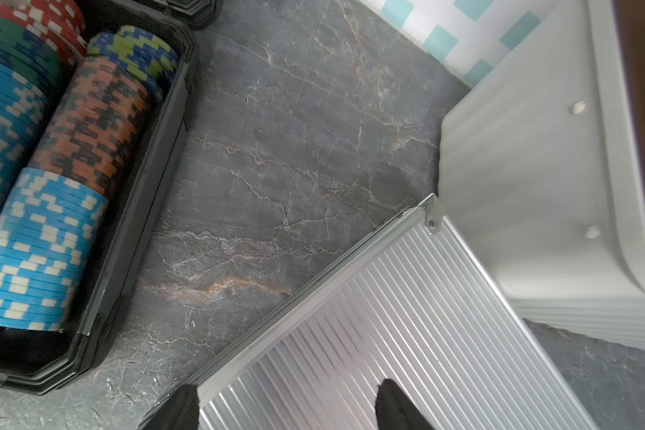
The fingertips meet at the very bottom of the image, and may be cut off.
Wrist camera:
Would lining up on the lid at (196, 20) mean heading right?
No.
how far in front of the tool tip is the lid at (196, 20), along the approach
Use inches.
7.0 inches.
